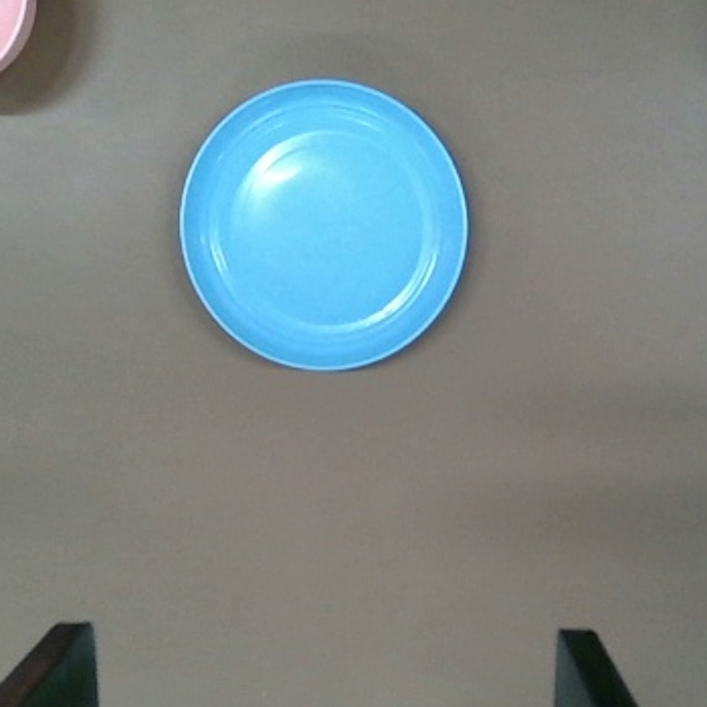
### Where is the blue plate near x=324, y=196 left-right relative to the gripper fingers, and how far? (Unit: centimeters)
Something like 2.9 centimeters to the left.

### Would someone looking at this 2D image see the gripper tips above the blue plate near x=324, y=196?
No.

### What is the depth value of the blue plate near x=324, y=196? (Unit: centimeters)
It's 55.9 centimeters away.

